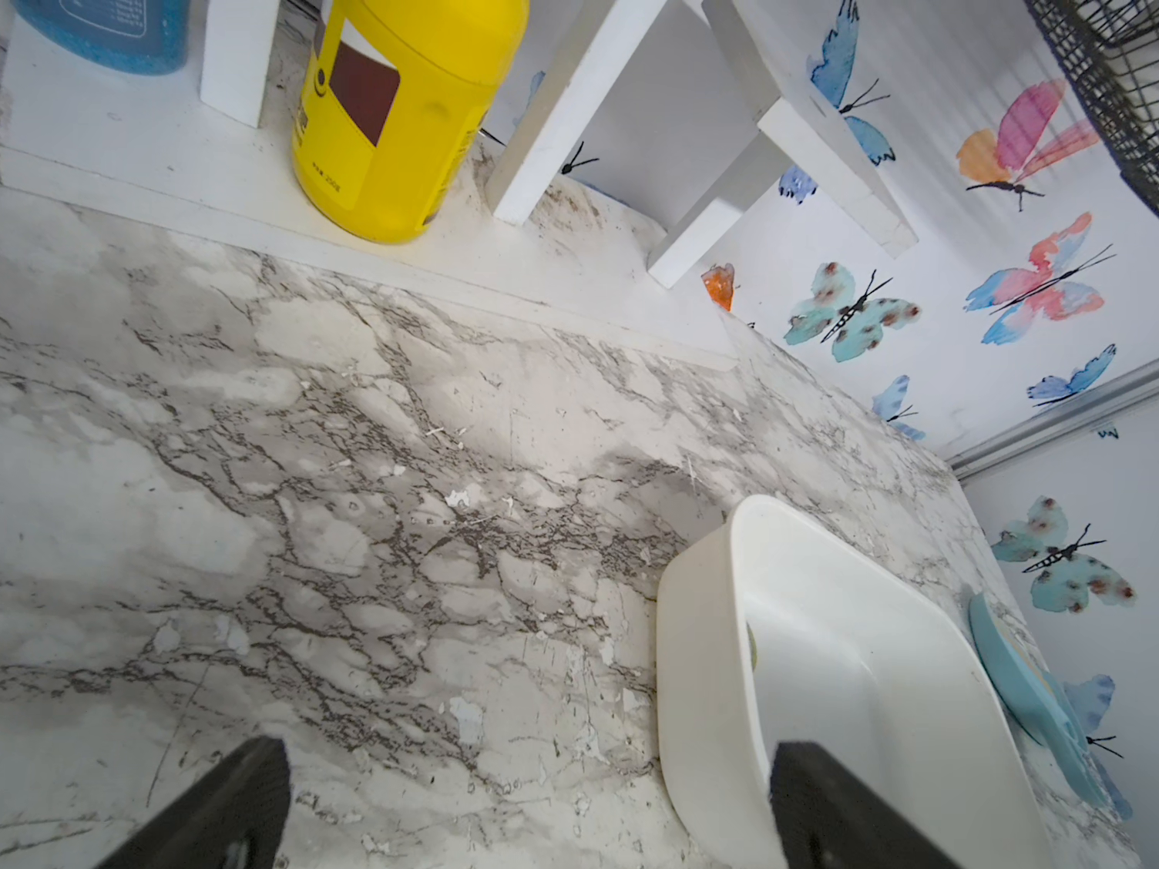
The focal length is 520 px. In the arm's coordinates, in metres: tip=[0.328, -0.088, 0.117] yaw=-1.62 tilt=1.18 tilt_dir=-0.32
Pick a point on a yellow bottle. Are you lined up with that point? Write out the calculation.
Yellow bottle: pixel (411, 62)
Spot straight below the gripper: (348, 811)
Offset right in the image: about -0.056 m, ignoring height (the point only appears right of the landing spot because of the viewpoint)
Offset up in the image: about 0.214 m
Image right, in the arm's axes = (cos(yaw), sin(yaw)) = (cos(-1.62), sin(-1.62)) = (-0.049, -0.999)
Image up, in the arm's axes = (-sin(yaw), cos(yaw)) = (0.999, -0.049)
Move = offset right * image right + offset up * image up = -0.056 * (-0.049, -0.999) + 0.214 * (0.999, -0.049) = (0.217, 0.045) m
Target = tip + move = (0.328, -0.088) + (0.217, 0.045) = (0.545, -0.043) m
Distance to move = sqrt(0.217^2 + 0.045^2) = 0.222 m
Lined up (within 0.02 m)? 0.222 >= 0.02, so no
